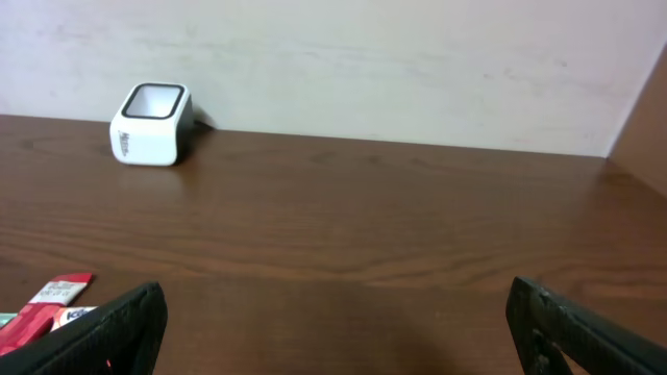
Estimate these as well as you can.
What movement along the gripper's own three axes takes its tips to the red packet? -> left by 223 mm; down by 125 mm; forward by 108 mm
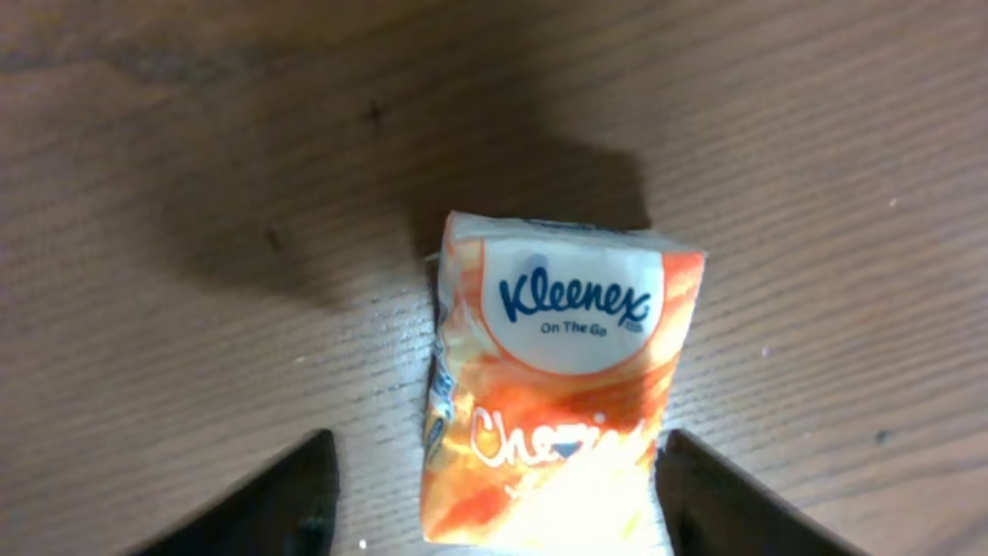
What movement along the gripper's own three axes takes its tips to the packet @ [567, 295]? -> right by 14 mm; up by 29 mm; forward by 10 mm
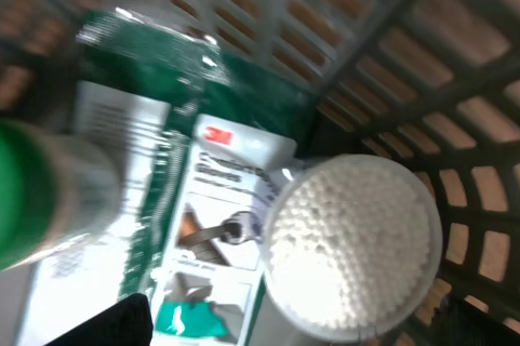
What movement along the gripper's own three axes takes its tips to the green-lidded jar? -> left by 99 mm; up by 16 mm; forward by 50 mm
